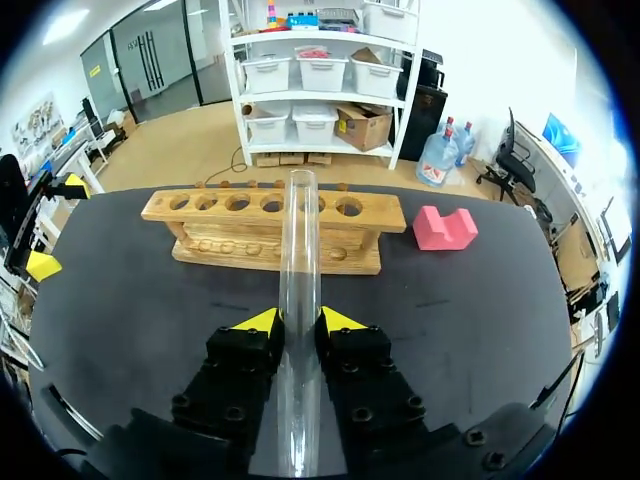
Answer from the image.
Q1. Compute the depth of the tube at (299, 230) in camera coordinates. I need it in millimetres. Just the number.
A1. 112

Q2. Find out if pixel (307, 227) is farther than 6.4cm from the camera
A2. Yes

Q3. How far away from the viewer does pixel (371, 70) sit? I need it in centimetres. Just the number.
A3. 91.7

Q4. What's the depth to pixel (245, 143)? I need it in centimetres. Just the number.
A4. 141.8

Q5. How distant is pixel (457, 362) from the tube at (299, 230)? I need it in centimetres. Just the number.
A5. 22.2

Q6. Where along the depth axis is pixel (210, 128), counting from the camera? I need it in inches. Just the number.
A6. 81.6

